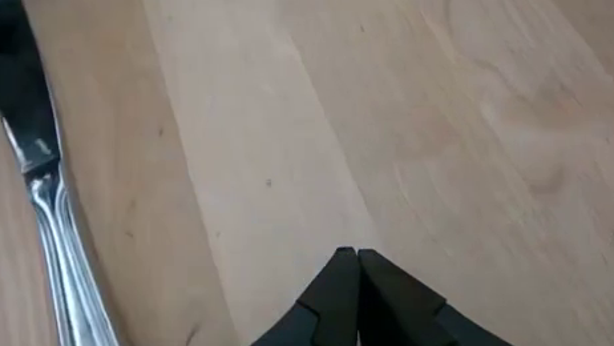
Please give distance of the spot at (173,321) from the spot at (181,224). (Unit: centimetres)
2.7
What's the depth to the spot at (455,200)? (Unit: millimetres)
125
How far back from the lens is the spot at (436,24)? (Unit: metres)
0.153
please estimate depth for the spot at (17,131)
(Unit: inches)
5.4
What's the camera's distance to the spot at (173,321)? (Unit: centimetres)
11.3
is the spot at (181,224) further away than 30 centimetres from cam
no
